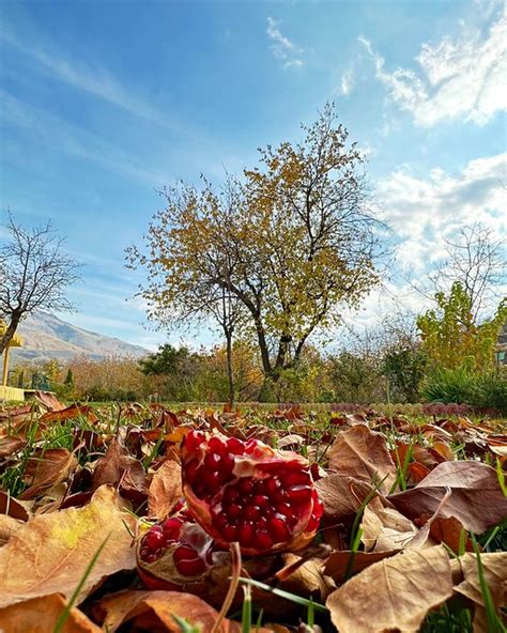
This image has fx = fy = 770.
From the camera's viewpoint, the closer of the green grass blade at (285, 595) and the pomegranate at (249, 493) is the green grass blade.
